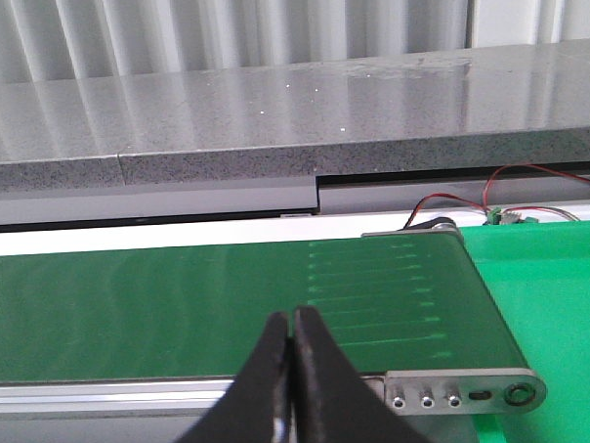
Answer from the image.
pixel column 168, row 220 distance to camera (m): 0.619
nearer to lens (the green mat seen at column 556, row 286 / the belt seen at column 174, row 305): belt
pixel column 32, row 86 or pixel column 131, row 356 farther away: pixel column 32, row 86
